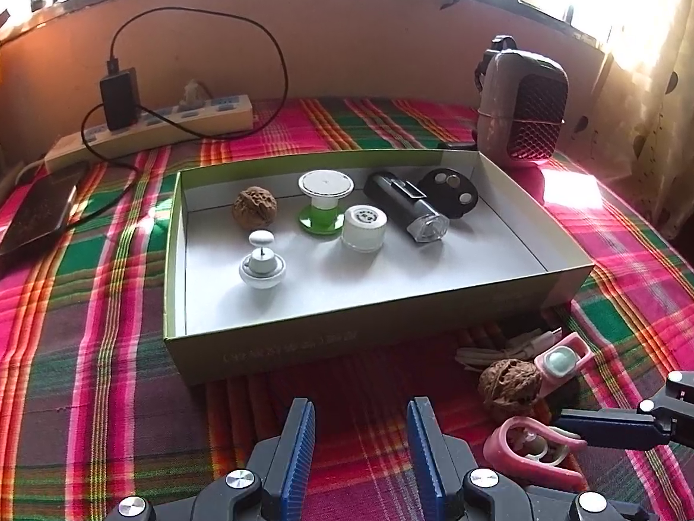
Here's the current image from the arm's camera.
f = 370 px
> Check this for me: is the walnut narrower than 70 mm? Reply YES or NO.
YES.
> Someone wants to drag the green-walled shallow box at x=264, y=354 to the charger. Do they drag it right or left in the picture?
Left.
> Relative to the small white knob at x=262, y=262, how far left/right, up/down and forward/back is the green-and-white spool at x=325, y=200, using the camera's directions?
29 mm to the right, 41 mm up, 28 mm forward.
> which way does the green-walled shallow box at x=264, y=354 move in the image to get to the charger, up or down?
Up.
> The charger is where the small heater has to end up. Which way does it move, left or right?
Left.
> Is the white cap at x=364, y=227 narrow enough for the jaws at an opening of 60 mm? Reply YES or NO.
YES.
